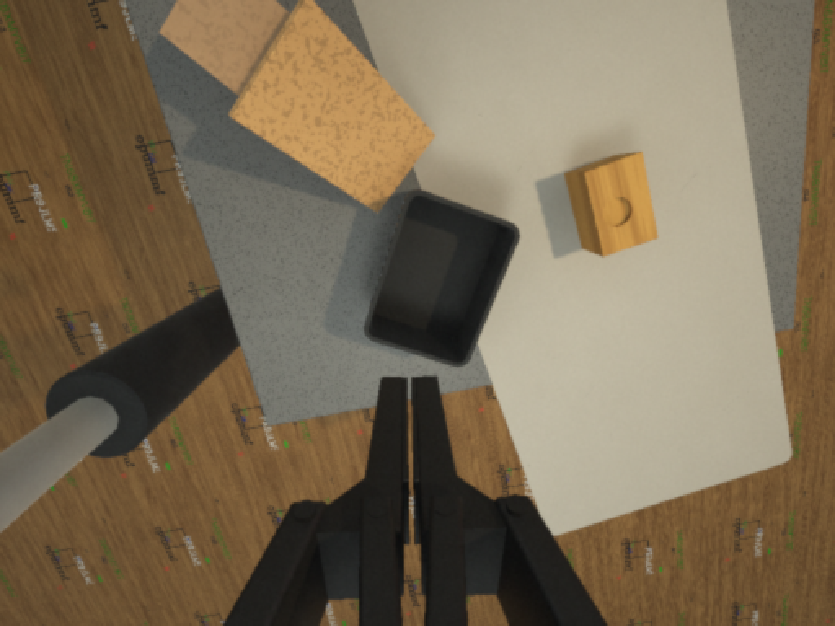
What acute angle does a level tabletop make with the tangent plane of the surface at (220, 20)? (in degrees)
0
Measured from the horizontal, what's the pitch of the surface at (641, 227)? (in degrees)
0
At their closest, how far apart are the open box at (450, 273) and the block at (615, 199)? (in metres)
0.06
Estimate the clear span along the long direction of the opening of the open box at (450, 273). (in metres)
0.11
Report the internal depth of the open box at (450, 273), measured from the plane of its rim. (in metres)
0.06
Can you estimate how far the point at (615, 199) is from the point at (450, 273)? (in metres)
0.14
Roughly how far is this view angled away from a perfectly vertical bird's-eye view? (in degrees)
17
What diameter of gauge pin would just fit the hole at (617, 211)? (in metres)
0.02
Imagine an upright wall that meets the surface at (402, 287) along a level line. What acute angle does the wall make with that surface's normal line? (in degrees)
0
